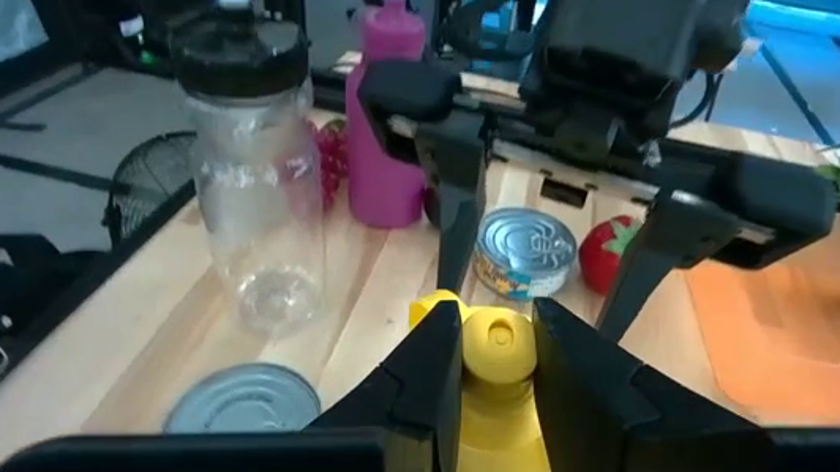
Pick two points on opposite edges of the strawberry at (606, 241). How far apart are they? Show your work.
Real size ≈ 6.2 cm
Opposite edges: (586, 284), (619, 215)
Apparent size = √((619 - 586)² + (284 - 215)²) = 76 px
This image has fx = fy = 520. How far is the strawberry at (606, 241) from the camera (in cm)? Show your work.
Distance from the camera = focal length · real size / apparent size = 520 · 6.2 / 76 = 42.4 cm
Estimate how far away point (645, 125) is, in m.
0.193
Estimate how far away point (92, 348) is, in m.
0.345
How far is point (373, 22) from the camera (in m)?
0.373
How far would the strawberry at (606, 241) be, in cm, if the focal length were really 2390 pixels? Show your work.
Distance from the camera = focal length · real size / apparent size = 2390 · 6.2 / 76 = 195.0 cm
